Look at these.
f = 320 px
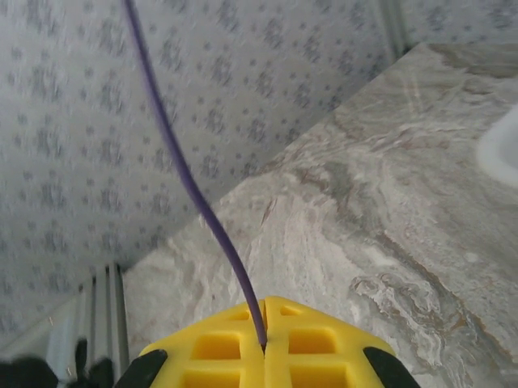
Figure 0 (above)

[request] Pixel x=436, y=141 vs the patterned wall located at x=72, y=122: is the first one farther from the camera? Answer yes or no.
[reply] No
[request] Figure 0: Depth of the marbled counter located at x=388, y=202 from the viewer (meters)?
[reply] Approx. 0.372 m
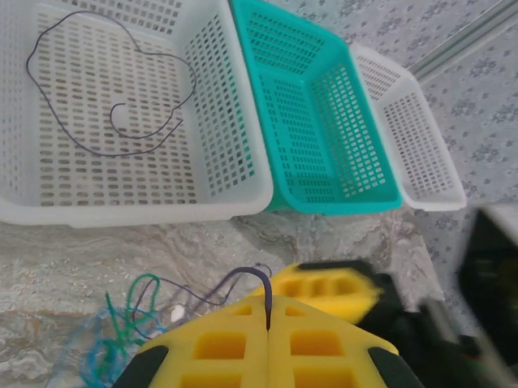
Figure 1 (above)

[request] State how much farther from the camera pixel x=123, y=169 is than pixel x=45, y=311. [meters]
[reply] Approx. 0.084 m
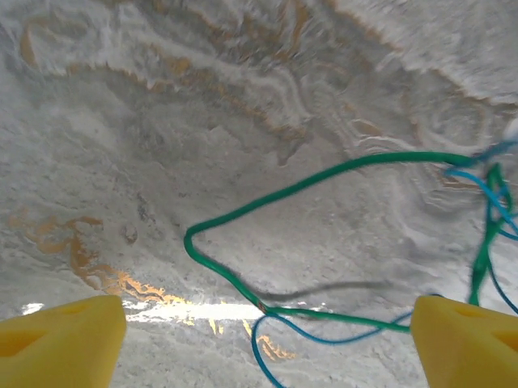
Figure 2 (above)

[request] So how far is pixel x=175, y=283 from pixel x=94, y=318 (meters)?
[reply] Approx. 0.044 m
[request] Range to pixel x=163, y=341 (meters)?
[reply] Approx. 0.124 m
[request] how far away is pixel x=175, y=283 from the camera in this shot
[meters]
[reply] Approx. 0.122 m
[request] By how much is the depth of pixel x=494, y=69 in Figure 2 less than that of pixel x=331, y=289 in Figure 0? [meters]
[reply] 0.176 m
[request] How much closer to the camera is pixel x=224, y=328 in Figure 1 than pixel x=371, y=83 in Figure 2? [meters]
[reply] 0.062 m
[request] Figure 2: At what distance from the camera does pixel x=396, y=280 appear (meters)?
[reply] Approx. 0.156 m
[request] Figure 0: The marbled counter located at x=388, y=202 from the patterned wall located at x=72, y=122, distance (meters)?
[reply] Approx. 0.467 m
